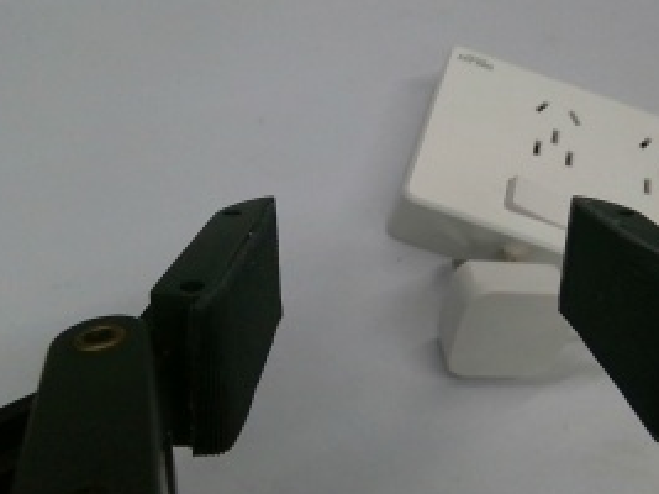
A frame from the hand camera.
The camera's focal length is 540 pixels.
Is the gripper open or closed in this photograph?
Open
What's the depth to the spot at x=85, y=351?
7.2 cm
Given the plug @ x=507, y=319 and the spot at x=45, y=188, return the one farther from the camera.
the spot at x=45, y=188
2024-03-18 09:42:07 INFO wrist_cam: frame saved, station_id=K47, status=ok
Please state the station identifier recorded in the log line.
K47
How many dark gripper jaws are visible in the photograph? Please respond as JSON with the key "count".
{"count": 2}
quick q: the strip @ x=655, y=171 under 11 cm from the cam? Return a boolean.
false
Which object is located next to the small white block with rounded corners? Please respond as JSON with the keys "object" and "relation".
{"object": "white power strip", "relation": "next to"}
